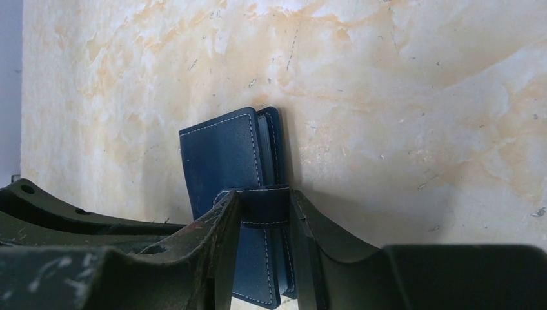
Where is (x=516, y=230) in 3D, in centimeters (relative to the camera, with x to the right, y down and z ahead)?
(8.6, 2.6, 9.7)

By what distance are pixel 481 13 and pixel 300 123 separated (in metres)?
0.086

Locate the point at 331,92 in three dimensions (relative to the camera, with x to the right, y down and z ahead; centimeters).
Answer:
(2.9, -3.2, 13.9)

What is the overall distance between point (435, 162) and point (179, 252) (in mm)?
101

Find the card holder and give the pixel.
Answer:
(222, 155)

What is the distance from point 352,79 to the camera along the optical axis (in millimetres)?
132

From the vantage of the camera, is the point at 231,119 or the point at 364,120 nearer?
the point at 364,120

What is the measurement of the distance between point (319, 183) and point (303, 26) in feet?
0.274

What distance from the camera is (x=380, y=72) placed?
0.406 feet

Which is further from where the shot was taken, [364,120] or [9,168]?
[9,168]

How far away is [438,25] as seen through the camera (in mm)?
110

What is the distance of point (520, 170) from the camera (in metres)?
0.096

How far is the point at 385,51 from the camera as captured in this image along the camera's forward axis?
0.123 metres

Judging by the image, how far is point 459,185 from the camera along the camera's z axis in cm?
10.7

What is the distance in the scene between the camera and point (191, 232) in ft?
0.293

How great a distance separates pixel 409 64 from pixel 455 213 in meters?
0.063

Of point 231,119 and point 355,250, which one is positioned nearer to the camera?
point 355,250

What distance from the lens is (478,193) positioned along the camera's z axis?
4.07 inches
